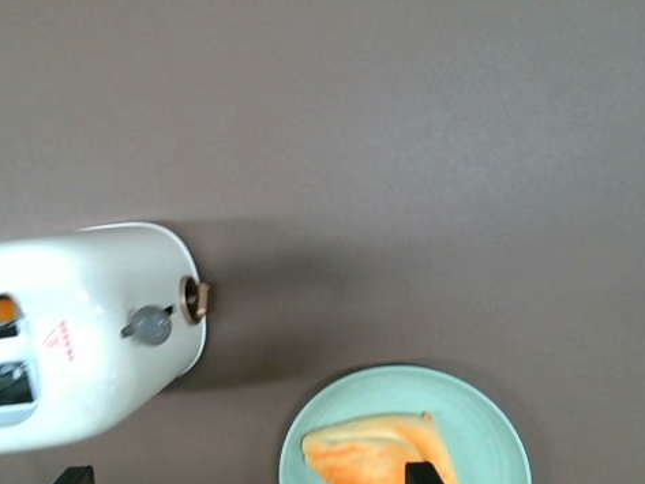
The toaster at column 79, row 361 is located 18.2 cm from the end effector's fingertips.
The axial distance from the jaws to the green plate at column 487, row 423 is 25.6 cm.
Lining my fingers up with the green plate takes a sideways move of 16.8 cm right.
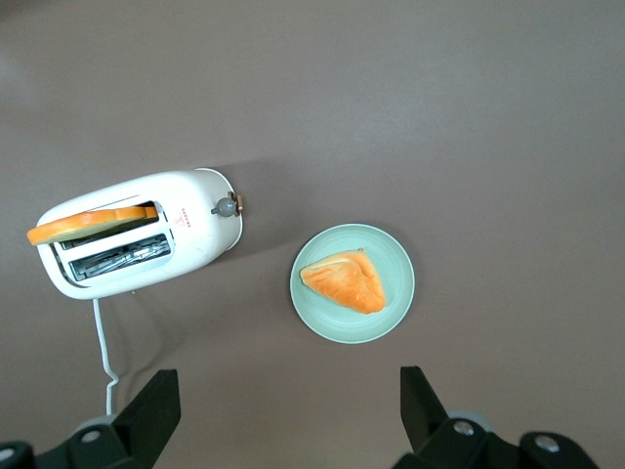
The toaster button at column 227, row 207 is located 33.6 cm from the end effector's fingertips.
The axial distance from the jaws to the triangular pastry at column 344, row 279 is 42.2 cm.
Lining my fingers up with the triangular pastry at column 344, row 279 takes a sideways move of 5.0 cm right.
